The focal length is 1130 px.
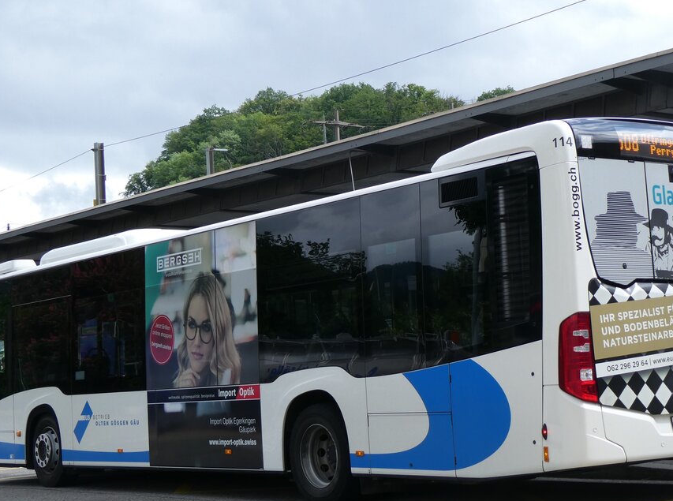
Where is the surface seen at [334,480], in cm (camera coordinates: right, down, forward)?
(-2, 230, 1136)

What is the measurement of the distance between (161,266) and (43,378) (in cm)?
342

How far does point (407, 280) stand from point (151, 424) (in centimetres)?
498

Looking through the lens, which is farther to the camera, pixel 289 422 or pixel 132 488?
pixel 132 488

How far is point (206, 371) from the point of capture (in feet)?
43.3

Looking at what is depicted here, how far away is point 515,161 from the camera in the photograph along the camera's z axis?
943 centimetres

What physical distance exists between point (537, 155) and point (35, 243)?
26040mm

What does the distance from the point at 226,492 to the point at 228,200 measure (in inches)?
485

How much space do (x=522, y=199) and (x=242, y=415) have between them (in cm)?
466

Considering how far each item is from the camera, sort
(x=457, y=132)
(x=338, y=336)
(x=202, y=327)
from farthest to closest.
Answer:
(x=457, y=132) → (x=202, y=327) → (x=338, y=336)

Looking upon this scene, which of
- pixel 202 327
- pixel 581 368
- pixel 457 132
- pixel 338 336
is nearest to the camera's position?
pixel 581 368

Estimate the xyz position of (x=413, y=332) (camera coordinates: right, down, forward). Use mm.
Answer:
(702, 752, 10334)

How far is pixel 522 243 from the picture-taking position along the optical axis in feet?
30.5

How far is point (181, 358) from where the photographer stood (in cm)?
1366

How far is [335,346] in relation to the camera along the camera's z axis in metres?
11.3

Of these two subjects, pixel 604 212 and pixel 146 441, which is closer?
pixel 604 212

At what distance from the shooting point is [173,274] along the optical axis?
14.0m

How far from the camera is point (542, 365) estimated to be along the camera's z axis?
901cm

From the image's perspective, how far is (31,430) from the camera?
16781 mm

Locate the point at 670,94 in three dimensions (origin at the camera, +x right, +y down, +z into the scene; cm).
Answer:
(473, -222, 1583)

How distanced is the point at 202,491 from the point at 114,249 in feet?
11.2

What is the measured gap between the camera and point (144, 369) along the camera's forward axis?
14.3m

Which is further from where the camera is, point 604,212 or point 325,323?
point 325,323
